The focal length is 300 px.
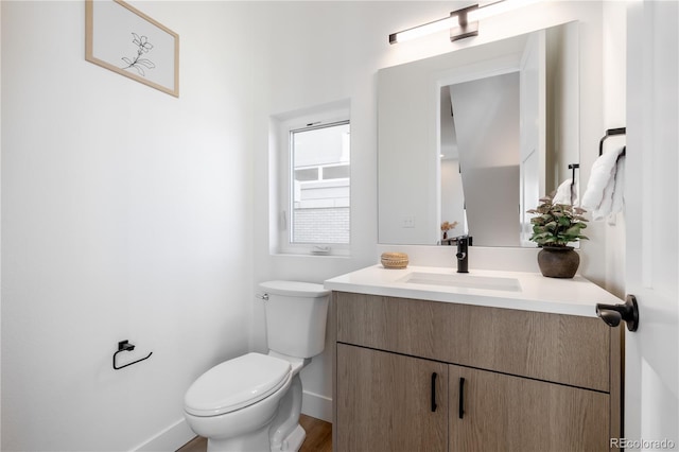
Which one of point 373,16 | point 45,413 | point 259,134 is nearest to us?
point 45,413

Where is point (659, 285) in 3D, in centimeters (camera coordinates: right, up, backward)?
(48, -9, -44)

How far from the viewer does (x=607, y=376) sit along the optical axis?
74 centimetres

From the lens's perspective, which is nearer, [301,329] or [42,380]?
[42,380]

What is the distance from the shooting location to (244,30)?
197 cm

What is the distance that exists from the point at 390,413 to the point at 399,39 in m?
1.68

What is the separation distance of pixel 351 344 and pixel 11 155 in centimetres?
135

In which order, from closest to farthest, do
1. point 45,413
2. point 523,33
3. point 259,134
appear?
1. point 45,413
2. point 523,33
3. point 259,134

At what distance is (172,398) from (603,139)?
2145 millimetres

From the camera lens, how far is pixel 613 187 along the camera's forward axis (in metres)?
0.78

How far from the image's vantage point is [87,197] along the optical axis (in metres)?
1.21

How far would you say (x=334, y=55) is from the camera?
174 centimetres

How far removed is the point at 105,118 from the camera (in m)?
1.27

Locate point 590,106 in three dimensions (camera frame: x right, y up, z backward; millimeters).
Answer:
(980, 466, -1160)

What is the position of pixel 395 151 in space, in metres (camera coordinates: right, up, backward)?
(0.30, 0.40, -1.58)

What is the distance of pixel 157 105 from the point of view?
1.47m

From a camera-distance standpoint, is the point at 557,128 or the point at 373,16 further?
the point at 373,16

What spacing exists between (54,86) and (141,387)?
1.32 metres

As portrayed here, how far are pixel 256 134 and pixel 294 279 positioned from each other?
1026mm

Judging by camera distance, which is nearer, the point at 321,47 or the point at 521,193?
the point at 521,193

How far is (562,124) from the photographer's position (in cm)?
123

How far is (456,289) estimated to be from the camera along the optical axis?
97 cm

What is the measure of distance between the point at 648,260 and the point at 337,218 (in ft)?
4.98
